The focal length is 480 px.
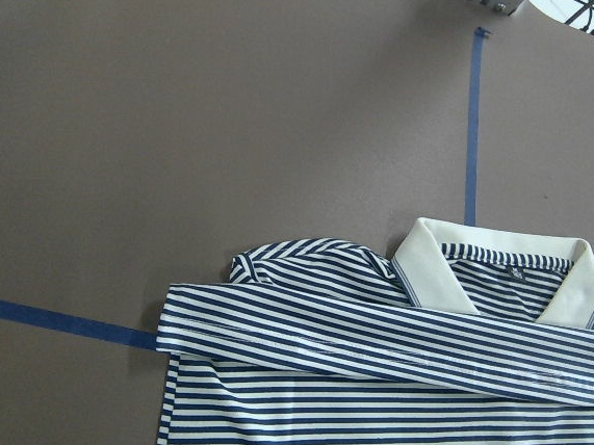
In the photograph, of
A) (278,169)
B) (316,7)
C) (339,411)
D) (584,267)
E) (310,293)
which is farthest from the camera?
(316,7)

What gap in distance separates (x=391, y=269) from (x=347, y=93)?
15.0 cm

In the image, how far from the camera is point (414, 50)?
432mm

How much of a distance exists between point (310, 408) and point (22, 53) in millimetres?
305

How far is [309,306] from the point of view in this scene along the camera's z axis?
318mm

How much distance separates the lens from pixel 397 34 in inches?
17.04

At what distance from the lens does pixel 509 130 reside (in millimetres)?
431

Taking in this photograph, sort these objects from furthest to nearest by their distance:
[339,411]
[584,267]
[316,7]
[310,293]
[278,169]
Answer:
[316,7], [584,267], [278,169], [310,293], [339,411]

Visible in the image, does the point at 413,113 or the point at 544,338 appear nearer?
the point at 544,338

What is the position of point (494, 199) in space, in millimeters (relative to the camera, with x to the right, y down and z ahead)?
(163, -19, 400)

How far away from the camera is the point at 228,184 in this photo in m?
0.339

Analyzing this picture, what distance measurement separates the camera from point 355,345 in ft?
1.044

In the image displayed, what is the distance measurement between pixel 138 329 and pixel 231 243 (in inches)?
3.13

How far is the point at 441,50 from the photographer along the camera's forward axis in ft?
1.447

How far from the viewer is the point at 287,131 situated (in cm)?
36.7

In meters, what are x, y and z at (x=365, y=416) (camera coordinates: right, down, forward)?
(0.044, 0.124, 0.307)

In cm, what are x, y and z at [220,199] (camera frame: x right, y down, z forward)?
(-5.3, -1.6, 33.4)

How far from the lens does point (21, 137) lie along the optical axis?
0.311 metres

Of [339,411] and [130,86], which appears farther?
[130,86]

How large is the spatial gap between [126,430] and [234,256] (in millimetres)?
121

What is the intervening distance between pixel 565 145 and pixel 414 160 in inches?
6.40

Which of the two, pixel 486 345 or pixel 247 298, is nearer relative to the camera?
pixel 247 298

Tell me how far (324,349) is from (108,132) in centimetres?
20.4
